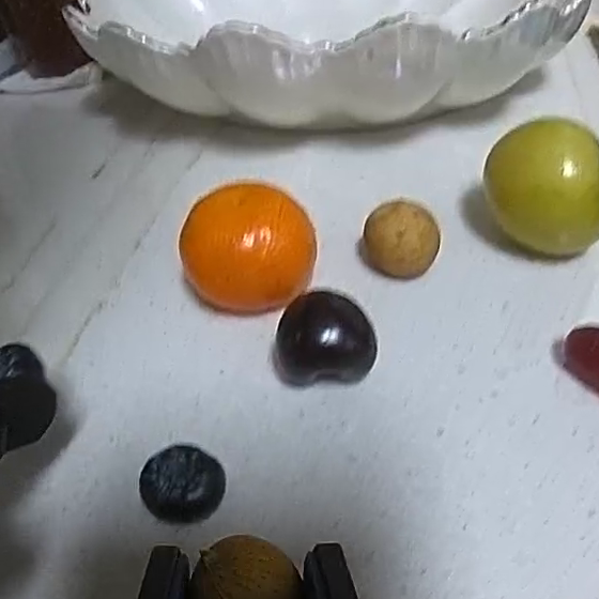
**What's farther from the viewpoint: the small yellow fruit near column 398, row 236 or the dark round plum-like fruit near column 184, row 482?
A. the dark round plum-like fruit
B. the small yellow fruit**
B

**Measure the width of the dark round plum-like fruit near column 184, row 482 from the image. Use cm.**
2.3 centimetres

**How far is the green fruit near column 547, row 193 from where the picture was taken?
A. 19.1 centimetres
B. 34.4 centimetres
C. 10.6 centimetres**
A

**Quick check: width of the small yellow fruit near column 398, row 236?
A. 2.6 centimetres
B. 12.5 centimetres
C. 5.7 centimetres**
A

